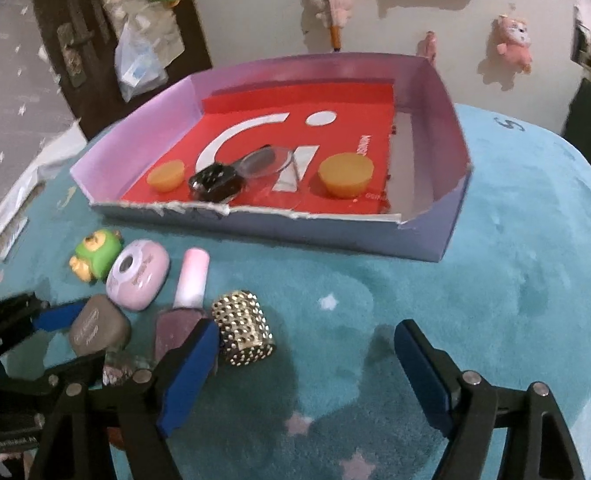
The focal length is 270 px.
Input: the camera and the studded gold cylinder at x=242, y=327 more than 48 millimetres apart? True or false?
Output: True
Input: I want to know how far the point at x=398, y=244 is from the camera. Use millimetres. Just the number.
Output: 132
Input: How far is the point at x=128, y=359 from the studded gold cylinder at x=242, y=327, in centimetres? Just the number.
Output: 6.7
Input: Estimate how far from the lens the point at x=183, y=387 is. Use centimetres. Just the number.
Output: 7.6
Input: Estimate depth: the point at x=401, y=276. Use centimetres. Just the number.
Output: 13.9
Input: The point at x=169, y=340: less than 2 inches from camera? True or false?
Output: False
